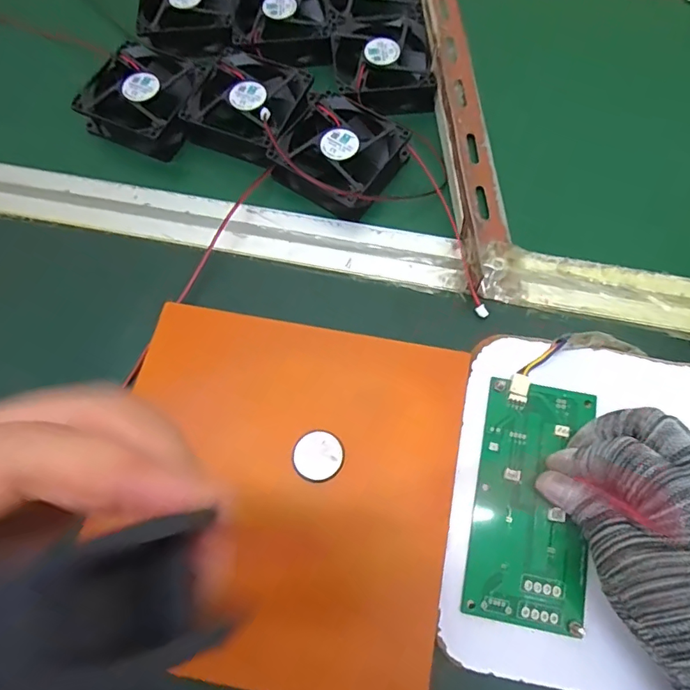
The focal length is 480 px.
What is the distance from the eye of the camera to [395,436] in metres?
0.289

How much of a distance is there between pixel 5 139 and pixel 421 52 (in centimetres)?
73.6

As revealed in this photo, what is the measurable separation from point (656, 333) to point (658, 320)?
11 mm

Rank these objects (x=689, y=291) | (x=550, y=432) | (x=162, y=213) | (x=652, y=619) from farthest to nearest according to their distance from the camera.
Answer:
1. (x=162, y=213)
2. (x=689, y=291)
3. (x=550, y=432)
4. (x=652, y=619)

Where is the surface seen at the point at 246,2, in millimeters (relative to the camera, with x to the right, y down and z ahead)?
(-82, -290, 429)

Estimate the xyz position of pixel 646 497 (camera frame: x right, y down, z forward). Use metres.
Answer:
(0.138, 0.070, 0.210)

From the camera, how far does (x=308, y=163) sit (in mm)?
367

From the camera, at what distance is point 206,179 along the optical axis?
0.445 meters

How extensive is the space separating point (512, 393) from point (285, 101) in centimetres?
29.0

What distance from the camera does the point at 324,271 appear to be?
0.348 meters

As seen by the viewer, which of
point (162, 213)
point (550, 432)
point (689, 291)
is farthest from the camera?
point (162, 213)

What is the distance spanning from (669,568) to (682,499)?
3.0 centimetres

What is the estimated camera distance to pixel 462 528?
26.8 cm

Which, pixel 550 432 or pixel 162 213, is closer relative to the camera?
pixel 550 432

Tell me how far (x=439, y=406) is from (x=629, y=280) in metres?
0.172

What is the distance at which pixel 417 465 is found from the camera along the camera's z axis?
0.926 ft

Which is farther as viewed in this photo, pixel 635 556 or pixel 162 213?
pixel 162 213

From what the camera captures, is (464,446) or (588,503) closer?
(588,503)

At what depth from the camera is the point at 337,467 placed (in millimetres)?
280

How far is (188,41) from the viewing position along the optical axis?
449 mm

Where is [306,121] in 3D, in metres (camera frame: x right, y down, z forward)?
(-0.029, -0.172, 0.383)

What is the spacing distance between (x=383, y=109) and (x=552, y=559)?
0.350 m

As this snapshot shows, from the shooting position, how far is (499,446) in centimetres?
28.2
